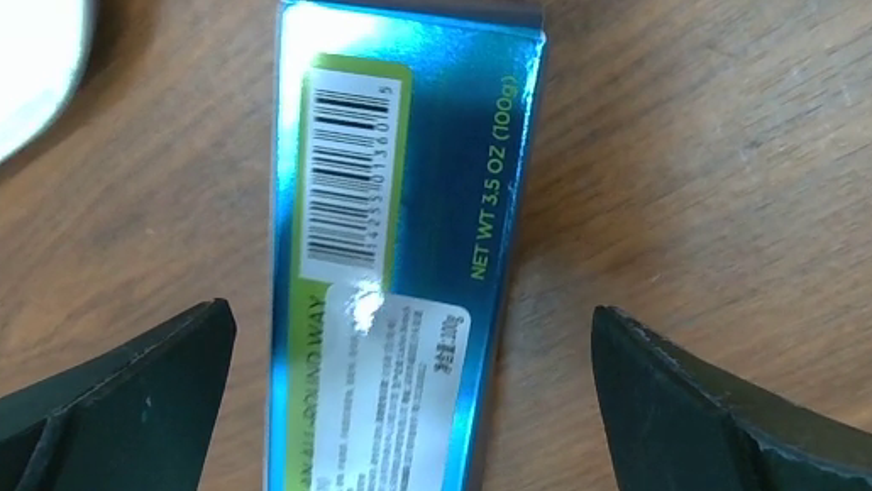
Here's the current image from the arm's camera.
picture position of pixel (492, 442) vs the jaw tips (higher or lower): Lower.
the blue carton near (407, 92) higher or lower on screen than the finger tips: Higher.
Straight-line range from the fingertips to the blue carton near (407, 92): 5.4 cm.
